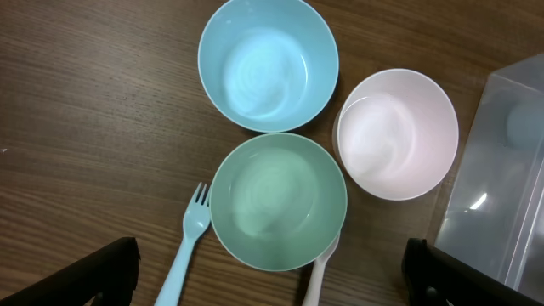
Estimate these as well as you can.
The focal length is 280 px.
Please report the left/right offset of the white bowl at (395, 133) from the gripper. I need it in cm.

It's 13cm right.

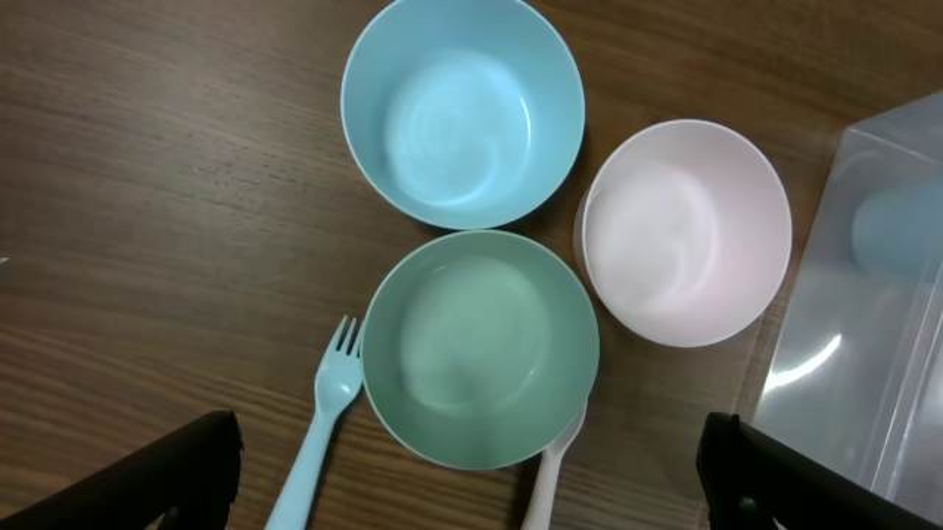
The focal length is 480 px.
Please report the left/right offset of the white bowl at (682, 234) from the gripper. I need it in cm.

It's 13cm right.

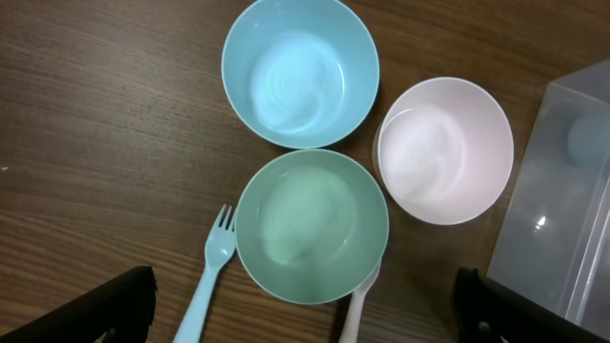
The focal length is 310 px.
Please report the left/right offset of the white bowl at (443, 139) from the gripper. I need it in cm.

It's 13cm right.

